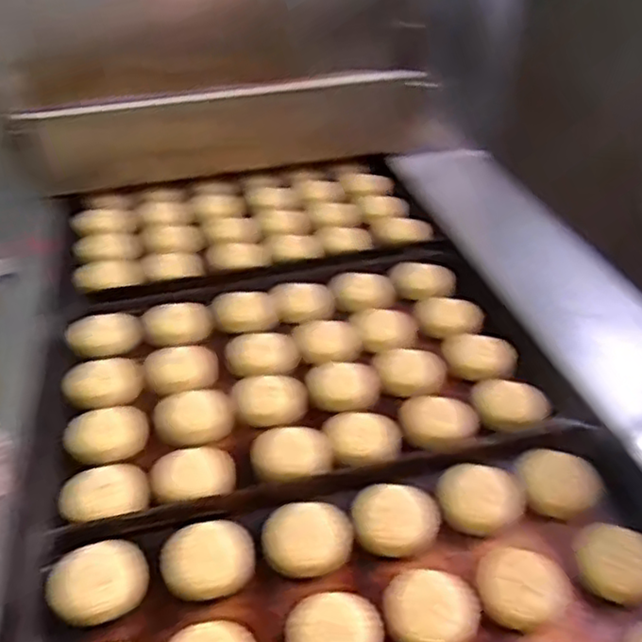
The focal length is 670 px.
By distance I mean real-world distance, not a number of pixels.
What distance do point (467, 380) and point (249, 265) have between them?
404 mm

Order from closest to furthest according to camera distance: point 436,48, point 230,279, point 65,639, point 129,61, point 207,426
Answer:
point 65,639
point 207,426
point 230,279
point 129,61
point 436,48

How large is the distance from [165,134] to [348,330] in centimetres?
52.7

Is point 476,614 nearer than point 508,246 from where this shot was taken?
Yes

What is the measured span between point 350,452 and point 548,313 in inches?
18.50

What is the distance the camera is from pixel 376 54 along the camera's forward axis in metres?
1.202

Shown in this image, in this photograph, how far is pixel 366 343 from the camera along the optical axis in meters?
0.911

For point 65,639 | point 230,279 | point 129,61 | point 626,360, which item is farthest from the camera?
point 129,61

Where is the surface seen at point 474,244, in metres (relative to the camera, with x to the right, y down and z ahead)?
(0.248, -0.124, 1.082)

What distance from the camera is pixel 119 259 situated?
41.76 inches

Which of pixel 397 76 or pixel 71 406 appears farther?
pixel 397 76

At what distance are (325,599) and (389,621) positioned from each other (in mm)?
61

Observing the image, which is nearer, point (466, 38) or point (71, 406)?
point (71, 406)

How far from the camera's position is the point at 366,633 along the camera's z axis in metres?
0.578

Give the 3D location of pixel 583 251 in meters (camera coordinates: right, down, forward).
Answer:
(0.412, -0.109, 1.048)

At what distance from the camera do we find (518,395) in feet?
2.612

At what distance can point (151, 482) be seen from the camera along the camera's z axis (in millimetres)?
717

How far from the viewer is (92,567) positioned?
61.3cm

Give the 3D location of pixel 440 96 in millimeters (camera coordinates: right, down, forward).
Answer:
(227, -426, 1272)

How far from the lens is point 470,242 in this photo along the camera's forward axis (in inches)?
42.64

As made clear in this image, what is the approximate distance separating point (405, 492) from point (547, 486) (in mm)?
151

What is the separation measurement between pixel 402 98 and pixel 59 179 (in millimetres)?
628

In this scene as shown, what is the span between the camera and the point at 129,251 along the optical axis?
1078mm
